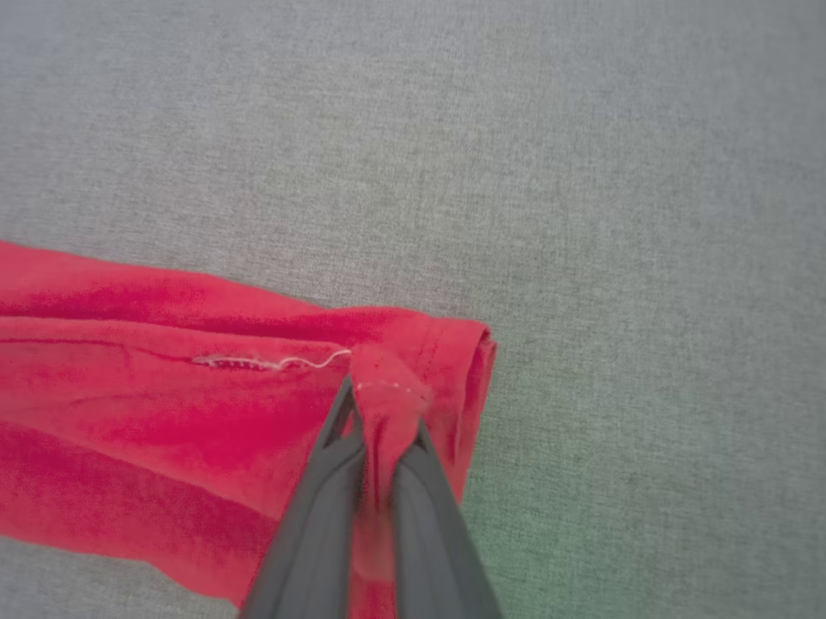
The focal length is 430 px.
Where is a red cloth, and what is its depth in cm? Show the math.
Location: (77, 401)
Opposite edges: (109, 554), (159, 269)
Size in pixels = sqrt((159 - 109)^2 + (554 - 269)^2) = 289 px
True size: about 9.8 cm
Distance = focal length * true size / size in pixels = 430 * 9.8 / 289 = 14.6 cm
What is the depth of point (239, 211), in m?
0.18
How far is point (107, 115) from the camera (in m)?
0.20
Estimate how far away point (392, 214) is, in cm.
17.3
